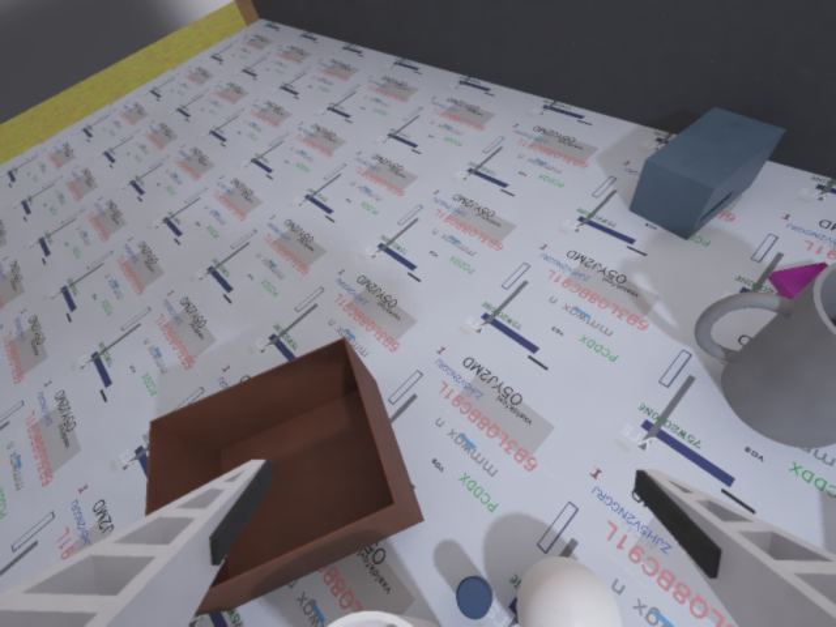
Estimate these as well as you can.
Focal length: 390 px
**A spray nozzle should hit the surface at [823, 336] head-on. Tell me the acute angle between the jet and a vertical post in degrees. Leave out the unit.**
90

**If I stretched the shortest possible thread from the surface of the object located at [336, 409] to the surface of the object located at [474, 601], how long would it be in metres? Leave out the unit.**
0.046

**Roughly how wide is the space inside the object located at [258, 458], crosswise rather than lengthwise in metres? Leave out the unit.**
0.122

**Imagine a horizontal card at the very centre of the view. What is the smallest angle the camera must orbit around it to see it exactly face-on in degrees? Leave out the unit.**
35

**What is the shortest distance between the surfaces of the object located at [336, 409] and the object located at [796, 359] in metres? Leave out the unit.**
0.236

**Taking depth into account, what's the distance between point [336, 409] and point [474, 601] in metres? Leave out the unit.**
0.183

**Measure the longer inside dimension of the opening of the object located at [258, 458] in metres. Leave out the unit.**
0.153

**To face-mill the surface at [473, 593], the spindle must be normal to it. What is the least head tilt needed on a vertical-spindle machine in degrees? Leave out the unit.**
0

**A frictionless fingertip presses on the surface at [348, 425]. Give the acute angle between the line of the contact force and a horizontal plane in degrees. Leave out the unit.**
90

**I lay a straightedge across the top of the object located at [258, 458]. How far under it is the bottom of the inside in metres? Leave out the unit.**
0.083

